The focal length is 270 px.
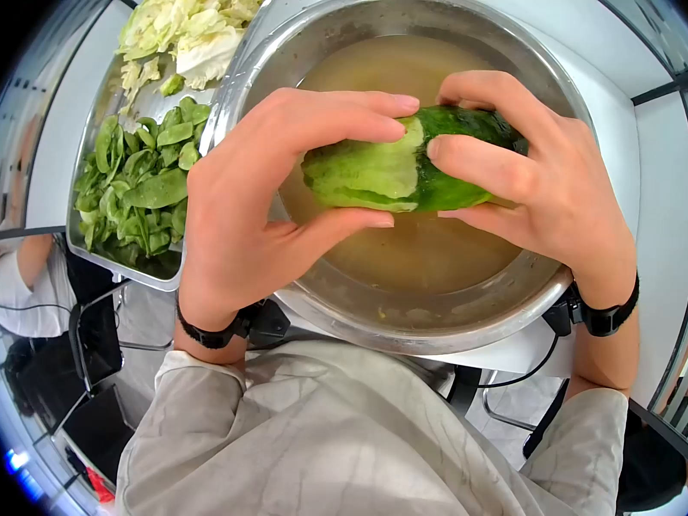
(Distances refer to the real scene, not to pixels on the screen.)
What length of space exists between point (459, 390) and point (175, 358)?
16.46 inches

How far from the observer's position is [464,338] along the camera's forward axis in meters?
0.168

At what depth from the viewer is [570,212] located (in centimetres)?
9.5

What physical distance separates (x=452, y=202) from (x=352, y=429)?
204mm

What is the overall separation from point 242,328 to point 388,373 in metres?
0.173

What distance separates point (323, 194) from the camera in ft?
0.419

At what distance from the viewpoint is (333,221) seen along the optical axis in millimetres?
141

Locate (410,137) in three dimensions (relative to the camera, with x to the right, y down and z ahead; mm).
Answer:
(30, -56, 111)

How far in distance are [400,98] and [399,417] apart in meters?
0.303

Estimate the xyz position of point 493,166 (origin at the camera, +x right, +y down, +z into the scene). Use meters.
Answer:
(0.054, -0.034, 0.082)

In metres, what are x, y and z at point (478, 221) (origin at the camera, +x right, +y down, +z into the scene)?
(0.092, -0.026, 0.165)

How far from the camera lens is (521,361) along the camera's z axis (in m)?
0.252

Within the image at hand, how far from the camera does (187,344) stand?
26.9cm

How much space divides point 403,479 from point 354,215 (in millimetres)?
204

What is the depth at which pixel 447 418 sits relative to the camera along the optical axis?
0.684 feet

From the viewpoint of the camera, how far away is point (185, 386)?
0.225 meters

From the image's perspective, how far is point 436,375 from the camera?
16.06 inches

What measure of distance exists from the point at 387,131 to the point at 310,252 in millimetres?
79
